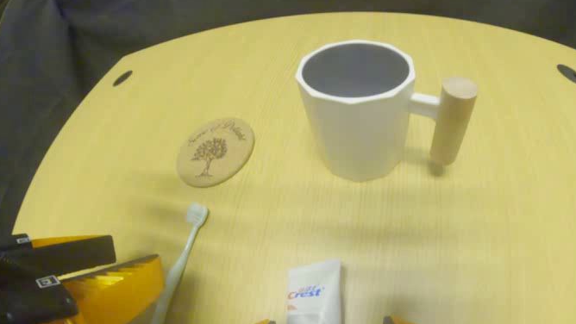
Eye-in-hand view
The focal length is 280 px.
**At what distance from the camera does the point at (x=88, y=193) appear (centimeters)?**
33.5 cm

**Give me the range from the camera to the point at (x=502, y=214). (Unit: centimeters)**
17.6 cm

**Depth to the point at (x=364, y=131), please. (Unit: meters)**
0.171 m

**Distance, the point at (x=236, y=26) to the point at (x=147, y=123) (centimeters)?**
32.3 cm

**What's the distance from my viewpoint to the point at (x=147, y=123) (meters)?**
0.390 m

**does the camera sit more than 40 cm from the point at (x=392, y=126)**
nope

